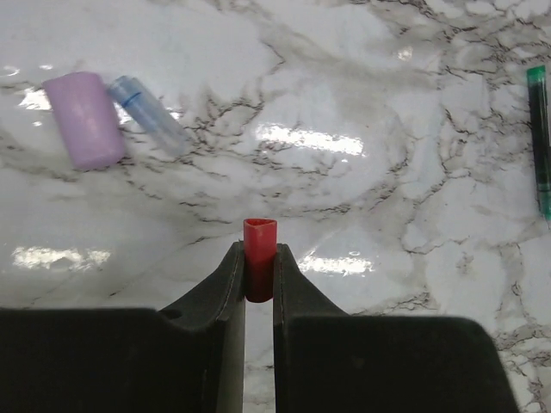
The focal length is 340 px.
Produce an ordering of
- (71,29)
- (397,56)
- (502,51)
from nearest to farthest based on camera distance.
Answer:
(71,29), (397,56), (502,51)

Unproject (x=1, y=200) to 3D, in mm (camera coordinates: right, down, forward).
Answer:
(-130, -5, 156)

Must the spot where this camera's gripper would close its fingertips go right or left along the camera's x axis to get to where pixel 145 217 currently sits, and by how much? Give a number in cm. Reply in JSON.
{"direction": "left", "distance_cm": 6.3}

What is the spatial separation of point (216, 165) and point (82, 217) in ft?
0.237

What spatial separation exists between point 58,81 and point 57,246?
7.8cm

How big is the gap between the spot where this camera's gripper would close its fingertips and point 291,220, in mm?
56

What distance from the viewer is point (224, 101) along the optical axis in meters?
0.181

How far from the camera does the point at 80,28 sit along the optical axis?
0.516ft

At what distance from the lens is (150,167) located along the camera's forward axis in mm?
174

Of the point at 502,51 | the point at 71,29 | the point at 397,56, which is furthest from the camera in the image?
the point at 502,51

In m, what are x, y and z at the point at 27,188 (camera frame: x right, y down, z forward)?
(-0.119, -0.011, 0.159)

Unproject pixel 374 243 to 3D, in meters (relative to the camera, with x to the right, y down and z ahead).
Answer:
(0.063, 0.021, 0.222)

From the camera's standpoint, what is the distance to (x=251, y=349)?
205 millimetres

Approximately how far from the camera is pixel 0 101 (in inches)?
5.97

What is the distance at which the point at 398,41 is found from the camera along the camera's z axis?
0.684 feet

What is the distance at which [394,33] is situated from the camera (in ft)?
0.679

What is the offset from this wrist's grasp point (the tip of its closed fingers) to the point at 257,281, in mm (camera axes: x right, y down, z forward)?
(-1, 7, -25)

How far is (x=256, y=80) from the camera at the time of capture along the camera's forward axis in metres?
0.185

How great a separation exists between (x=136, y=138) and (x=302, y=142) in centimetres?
9.1

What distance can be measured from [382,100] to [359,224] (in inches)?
3.12

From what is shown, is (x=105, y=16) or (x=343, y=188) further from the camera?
(x=343, y=188)

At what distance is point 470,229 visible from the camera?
24.5cm

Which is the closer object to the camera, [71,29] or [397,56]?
[71,29]

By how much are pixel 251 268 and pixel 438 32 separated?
201mm

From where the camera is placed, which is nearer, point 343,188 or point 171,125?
point 171,125

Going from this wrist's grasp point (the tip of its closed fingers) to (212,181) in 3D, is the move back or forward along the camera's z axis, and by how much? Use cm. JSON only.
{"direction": "forward", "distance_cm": 3.6}

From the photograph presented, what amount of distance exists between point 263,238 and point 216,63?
109mm
